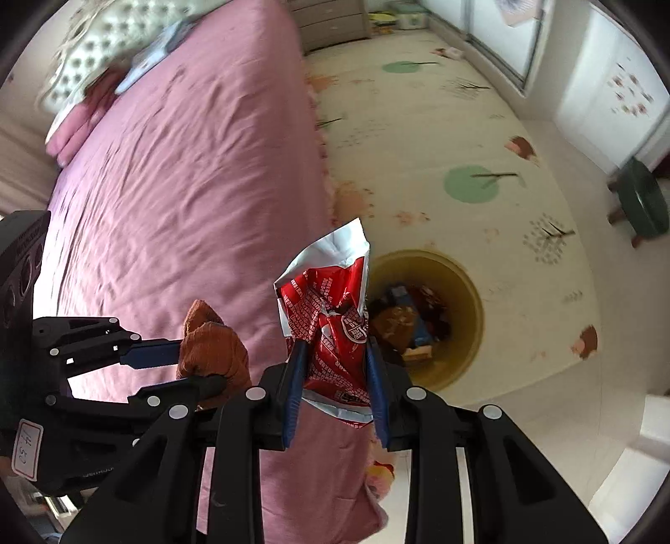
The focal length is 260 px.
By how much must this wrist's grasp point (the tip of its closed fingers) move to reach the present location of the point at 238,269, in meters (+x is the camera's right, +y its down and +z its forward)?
(-0.107, -0.049, 0.143)

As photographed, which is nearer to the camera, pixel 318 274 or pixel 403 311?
pixel 318 274

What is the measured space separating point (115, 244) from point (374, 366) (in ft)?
1.701

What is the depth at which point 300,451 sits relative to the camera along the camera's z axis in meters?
0.224

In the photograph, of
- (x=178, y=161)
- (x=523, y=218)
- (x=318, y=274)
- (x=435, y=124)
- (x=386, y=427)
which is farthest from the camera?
(x=435, y=124)

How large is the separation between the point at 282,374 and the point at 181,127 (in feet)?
1.700

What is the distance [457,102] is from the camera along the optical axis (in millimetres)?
788

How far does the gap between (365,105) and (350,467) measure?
3.790 ft

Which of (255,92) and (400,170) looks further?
(400,170)

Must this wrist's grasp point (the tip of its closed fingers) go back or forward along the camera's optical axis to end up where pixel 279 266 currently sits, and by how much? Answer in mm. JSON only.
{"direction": "forward", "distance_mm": 149}

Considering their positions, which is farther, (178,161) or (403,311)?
(403,311)

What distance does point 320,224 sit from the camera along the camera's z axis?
42.7 cm

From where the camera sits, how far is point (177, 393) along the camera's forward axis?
4.18 inches

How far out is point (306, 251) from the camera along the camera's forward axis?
0.434 ft

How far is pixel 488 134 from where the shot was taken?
0.731m

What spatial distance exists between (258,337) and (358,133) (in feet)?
2.885

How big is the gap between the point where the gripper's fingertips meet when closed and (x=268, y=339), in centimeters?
14.0

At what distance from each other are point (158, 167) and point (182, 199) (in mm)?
143

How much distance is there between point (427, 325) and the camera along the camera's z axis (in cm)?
63.6

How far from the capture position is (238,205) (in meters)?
0.293

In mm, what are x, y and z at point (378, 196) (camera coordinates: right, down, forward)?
(145, -272, 788)

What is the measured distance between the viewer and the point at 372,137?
83.8 cm

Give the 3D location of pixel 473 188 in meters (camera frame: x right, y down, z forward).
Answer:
(0.458, -0.305, 0.715)

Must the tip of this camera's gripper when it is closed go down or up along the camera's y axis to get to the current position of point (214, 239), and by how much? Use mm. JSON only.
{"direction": "up", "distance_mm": 87}

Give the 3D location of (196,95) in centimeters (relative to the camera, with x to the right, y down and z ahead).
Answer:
(-30.0, -40.6, 39.2)

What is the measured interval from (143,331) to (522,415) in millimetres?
949

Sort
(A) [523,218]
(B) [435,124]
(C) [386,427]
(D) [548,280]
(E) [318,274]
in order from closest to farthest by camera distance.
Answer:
(C) [386,427] < (E) [318,274] < (D) [548,280] < (A) [523,218] < (B) [435,124]
